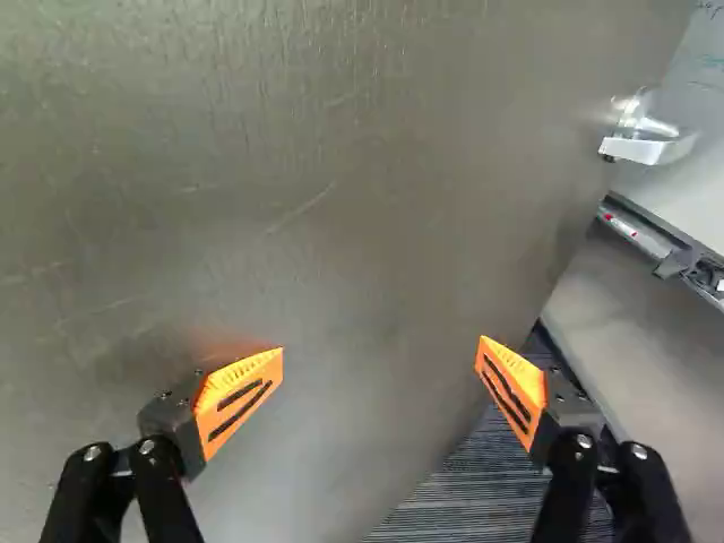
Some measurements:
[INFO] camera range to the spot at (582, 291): 118.6 cm
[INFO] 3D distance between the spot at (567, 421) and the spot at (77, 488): 18.3 cm
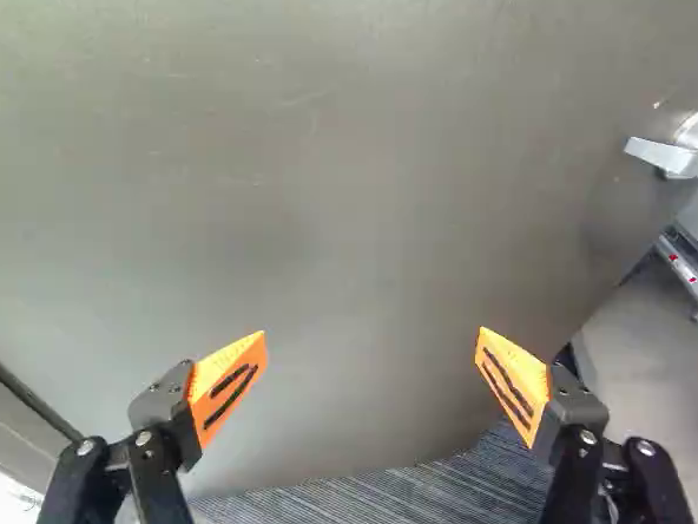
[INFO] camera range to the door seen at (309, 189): 28.6 cm
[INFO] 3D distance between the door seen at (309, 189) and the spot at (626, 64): 31.9 cm
